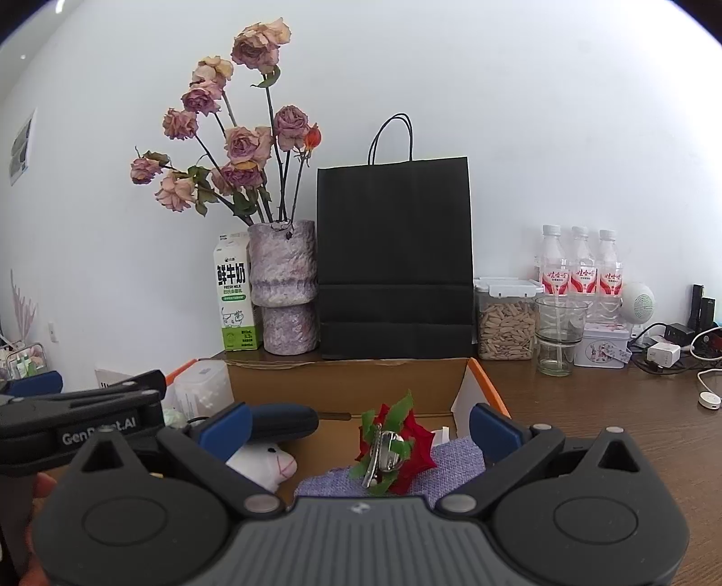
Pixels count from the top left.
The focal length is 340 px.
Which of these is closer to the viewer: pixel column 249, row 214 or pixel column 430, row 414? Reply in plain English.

The nearer one is pixel column 430, row 414.

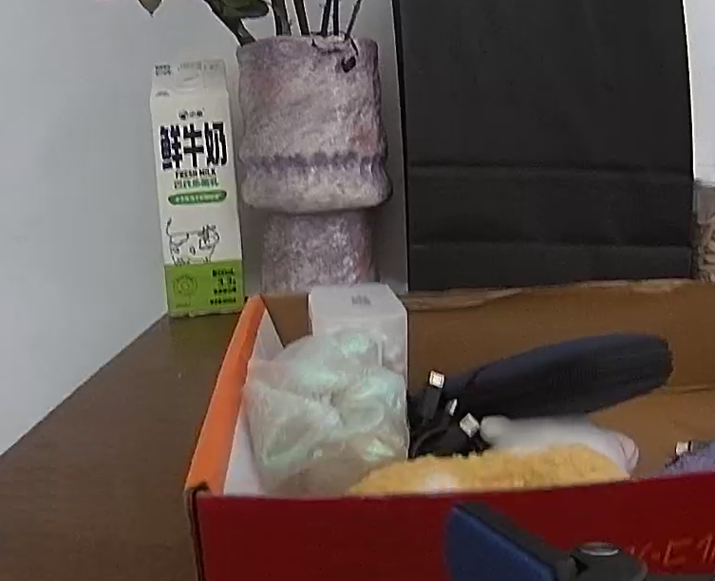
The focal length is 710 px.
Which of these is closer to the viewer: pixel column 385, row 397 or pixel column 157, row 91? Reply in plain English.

The nearer one is pixel column 385, row 397.

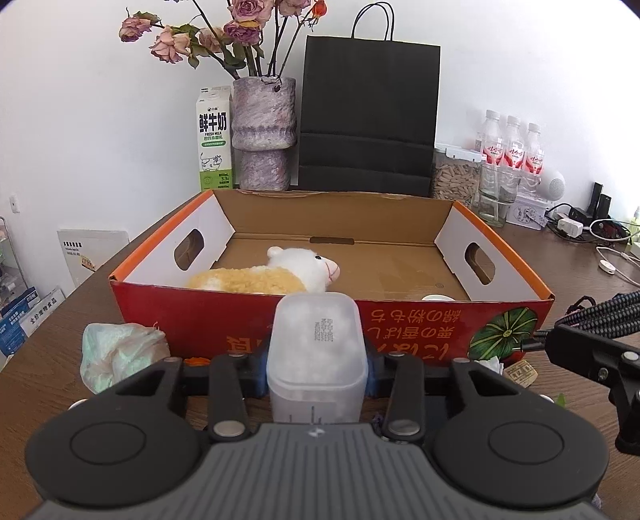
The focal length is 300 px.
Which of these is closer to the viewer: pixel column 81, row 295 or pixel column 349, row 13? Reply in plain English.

The nearer one is pixel column 81, row 295.

